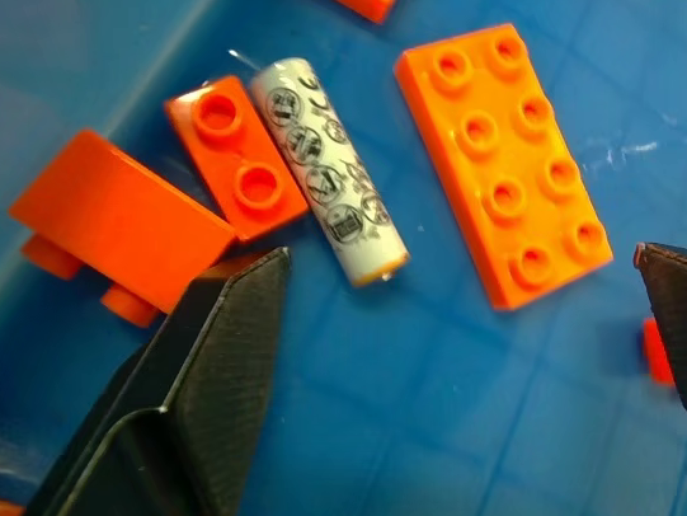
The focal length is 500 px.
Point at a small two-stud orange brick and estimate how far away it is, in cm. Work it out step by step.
Position in the image: (234, 156)
Edges: (199, 89), (274, 227)
Apparent span = √((274 - 199)² + (227 - 89)²) = 157 px
Real span ≈ 3.0 cm
Distance from the camera = focal length × real span / apparent span = 500 × 3.0 / 157 = 9.6 cm
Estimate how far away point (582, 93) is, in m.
0.14
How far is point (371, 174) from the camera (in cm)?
11.5
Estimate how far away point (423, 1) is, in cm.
12.6
